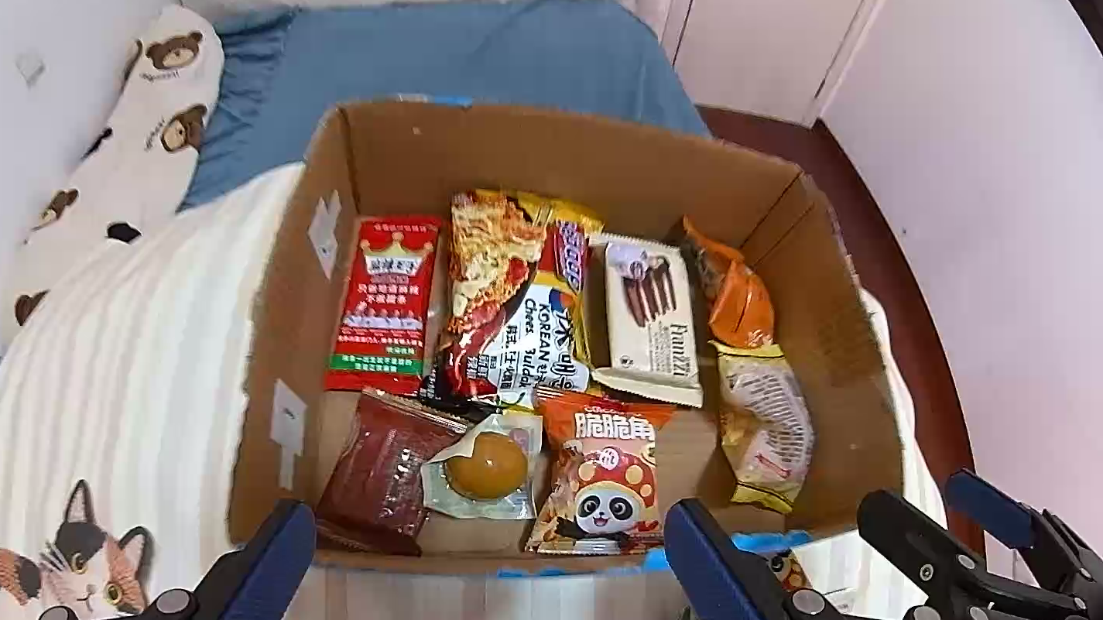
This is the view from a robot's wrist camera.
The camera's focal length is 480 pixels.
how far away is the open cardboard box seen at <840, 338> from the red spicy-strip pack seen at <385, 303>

28.3 centimetres.

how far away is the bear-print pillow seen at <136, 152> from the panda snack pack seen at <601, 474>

107.9 centimetres.

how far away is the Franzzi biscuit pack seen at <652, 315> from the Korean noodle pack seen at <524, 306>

8.2 centimetres.

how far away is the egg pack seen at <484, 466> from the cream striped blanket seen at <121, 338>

26.9 centimetres.

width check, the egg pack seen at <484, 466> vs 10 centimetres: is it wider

No.

